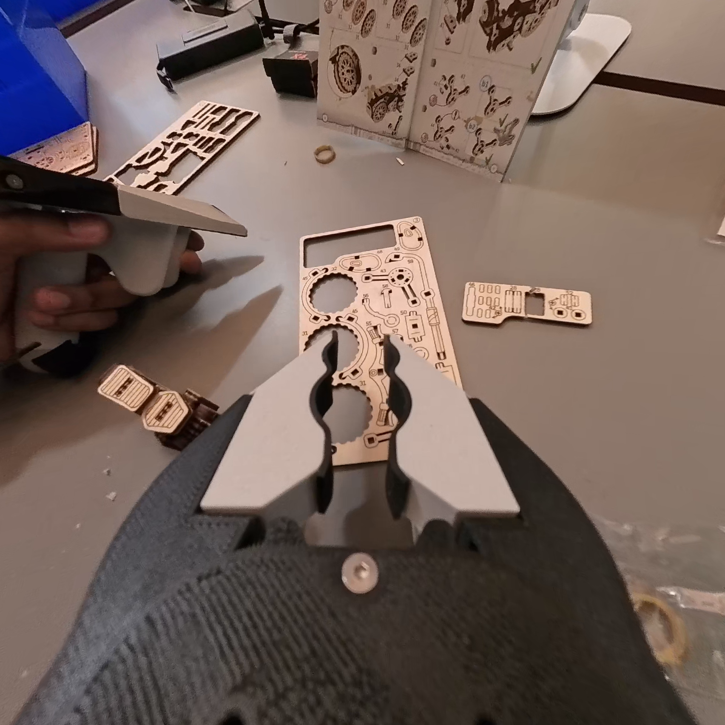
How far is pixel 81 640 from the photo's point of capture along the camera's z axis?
4.6 centimetres

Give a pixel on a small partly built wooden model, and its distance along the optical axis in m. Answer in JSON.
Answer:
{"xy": [157, 408], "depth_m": 0.138}

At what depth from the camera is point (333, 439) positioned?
163 millimetres

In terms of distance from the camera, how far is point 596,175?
0.214 metres

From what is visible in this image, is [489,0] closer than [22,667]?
No

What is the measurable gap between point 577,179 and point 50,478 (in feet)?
1.286

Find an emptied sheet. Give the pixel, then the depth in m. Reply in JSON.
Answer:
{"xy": [184, 149], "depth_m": 0.304}

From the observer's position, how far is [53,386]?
0.207 m

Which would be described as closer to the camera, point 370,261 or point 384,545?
point 384,545

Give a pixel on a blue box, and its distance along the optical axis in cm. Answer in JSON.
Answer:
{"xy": [35, 78], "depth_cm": 31.2}

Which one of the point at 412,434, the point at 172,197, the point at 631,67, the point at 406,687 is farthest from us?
the point at 631,67

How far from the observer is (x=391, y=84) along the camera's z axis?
23.1cm

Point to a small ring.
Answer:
[324,153]

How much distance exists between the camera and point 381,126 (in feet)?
0.825

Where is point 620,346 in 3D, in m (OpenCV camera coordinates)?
(0.137, -0.009, 0.162)

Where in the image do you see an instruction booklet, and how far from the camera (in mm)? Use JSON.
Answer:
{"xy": [423, 78], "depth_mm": 223}

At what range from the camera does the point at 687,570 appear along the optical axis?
113 millimetres

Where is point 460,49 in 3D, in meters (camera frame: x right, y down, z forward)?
(0.065, -0.207, 0.201)

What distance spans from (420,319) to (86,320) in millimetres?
211

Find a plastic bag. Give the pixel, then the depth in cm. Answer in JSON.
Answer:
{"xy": [659, 627], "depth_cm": 11.2}

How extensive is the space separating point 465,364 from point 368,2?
255 mm

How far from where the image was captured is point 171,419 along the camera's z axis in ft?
0.447

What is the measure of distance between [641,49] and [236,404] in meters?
0.441
